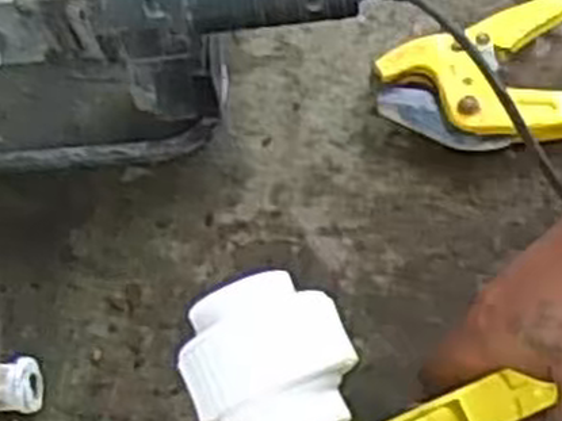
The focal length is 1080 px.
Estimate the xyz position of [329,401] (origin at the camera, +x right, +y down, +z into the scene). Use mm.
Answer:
(18, 70, 395)

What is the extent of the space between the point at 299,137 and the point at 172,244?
0.377 ft

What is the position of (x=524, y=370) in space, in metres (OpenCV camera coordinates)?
(0.089, 0.059, 0.391)

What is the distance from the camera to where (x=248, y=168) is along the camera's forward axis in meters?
0.72

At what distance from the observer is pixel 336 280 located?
27.18 inches

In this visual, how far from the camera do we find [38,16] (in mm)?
651

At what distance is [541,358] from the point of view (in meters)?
0.38

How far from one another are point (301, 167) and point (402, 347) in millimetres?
142

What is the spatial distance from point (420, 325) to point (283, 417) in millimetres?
301

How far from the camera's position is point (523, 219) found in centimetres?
70.8

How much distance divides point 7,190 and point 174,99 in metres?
0.13

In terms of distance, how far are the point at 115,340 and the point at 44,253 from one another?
0.258ft

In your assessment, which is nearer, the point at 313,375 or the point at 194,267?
the point at 313,375

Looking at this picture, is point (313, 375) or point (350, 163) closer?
point (313, 375)

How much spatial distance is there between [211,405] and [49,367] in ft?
1.00

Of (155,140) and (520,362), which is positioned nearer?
(520,362)

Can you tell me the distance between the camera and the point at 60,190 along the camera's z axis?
72.4 centimetres

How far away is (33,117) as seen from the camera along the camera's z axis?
745mm

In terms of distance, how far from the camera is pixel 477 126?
2.318ft

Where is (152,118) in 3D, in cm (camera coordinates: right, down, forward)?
(-8.7, -6.2, 73.2)

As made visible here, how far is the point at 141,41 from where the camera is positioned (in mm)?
648
